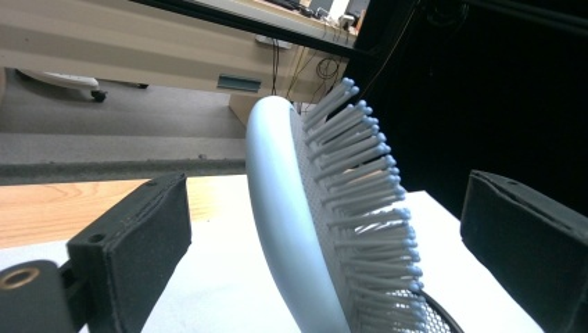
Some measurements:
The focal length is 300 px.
Straight-line distance, the surface at (24, 65) to the surface at (161, 169): 56.3 cm.
Going straight from the surface at (427, 20) to the hairbrush at pixel (291, 229) covers 141.3 cm.
The straight-line distance between the surface at (493, 144) and the surface at (86, 165) is 154.7 cm.
The distance from the camera to the surface at (86, 165) is 116.6 cm.
From where the picture was taken, the surface at (493, 144) is about 110.3 cm away.
